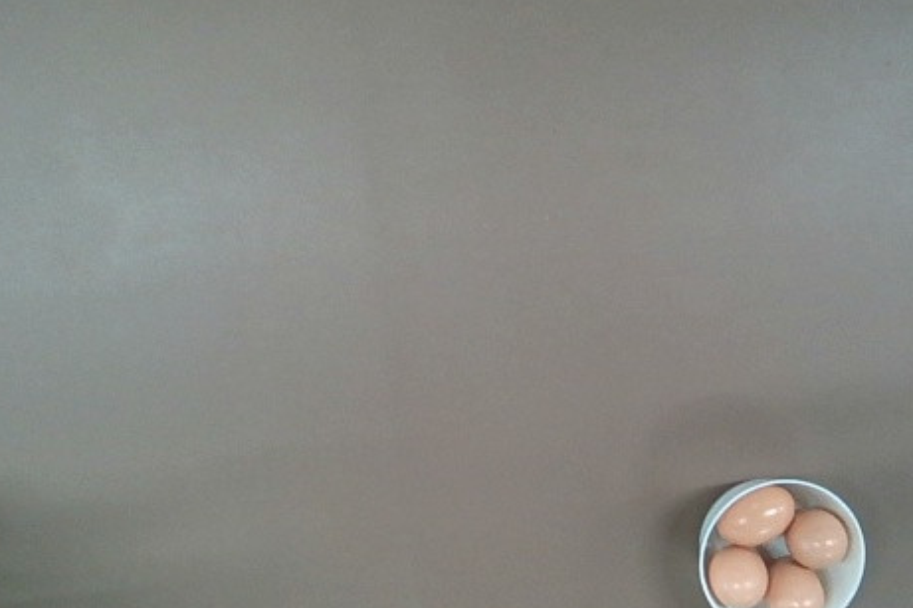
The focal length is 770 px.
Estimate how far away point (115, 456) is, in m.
0.564
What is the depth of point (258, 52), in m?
0.531
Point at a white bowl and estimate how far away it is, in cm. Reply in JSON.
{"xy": [840, 579], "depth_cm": 54.9}
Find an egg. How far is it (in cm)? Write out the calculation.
Location: (735, 569)
Endpoints: (737, 547), (737, 607)
Span in the image = 607 - 547 = 60 px
Actual span ≈ 4.0 cm
Distance = focal length × actual span / span in the image = 770 × 4.0 / 60 = 51.3 cm
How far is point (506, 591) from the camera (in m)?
0.581
